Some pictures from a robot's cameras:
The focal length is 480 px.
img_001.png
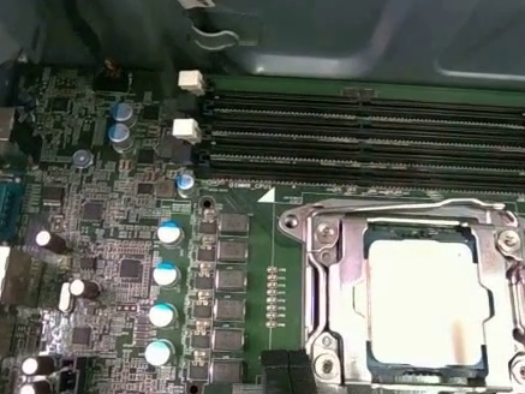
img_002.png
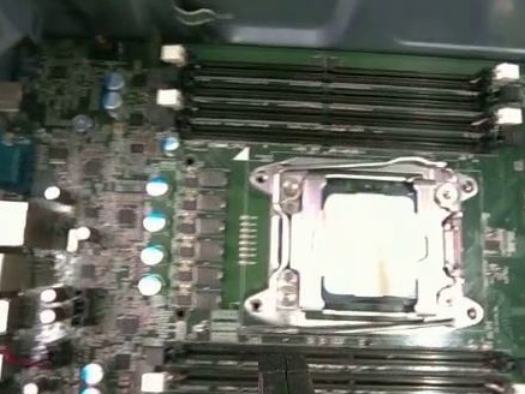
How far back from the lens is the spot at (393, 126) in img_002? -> 8.6 inches
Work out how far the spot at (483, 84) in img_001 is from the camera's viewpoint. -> 7.9 inches
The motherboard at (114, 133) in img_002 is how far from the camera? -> 8.4 inches
